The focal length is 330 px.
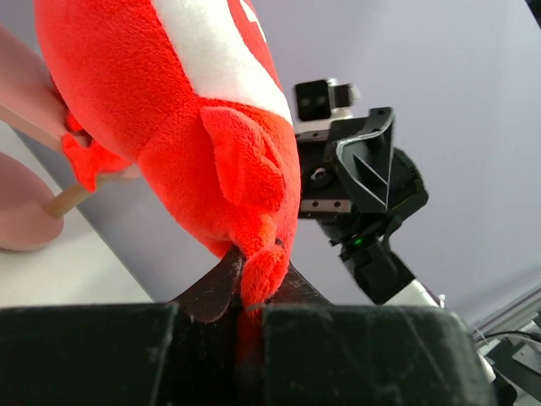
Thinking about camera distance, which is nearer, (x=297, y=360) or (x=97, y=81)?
(x=297, y=360)

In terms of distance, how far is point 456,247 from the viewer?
70.6cm

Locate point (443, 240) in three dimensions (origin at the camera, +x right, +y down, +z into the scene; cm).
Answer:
(36.5, 7.0, 70.3)

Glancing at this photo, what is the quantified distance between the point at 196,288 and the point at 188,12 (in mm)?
90

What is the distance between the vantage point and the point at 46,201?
1.752 feet

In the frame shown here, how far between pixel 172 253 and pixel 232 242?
0.639 meters

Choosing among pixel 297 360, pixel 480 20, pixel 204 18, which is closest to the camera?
pixel 297 360

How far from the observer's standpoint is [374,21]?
619 millimetres

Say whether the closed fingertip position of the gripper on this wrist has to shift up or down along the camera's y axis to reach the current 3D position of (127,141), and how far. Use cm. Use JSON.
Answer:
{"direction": "up", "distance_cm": 4.1}

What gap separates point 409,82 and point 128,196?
0.616 m

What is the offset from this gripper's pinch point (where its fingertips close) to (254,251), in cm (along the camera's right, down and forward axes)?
(0.0, -0.2, -4.0)

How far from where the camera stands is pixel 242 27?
0.407 feet

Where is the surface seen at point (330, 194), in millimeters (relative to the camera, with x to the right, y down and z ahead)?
(50, -11, 286)

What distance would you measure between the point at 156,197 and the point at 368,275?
0.495 metres

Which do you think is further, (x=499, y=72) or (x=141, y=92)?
(x=499, y=72)

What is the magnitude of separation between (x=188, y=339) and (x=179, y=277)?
2.370 feet

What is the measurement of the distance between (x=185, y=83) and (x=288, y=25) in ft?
1.945

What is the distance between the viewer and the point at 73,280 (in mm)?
520

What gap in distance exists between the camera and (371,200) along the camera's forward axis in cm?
25.8

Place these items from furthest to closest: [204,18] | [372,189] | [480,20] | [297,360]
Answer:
[480,20] > [372,189] > [204,18] > [297,360]

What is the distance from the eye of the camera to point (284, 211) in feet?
0.391

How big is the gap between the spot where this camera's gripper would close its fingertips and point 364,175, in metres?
0.147

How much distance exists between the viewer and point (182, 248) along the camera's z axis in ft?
2.351

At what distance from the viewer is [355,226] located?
1.191 ft

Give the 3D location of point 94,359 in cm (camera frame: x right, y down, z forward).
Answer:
(-1.7, 1.4, 3.0)

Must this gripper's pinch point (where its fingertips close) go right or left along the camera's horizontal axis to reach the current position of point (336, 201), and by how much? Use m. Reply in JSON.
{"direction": "right", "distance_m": 0.059}

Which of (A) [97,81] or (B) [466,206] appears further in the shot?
(B) [466,206]
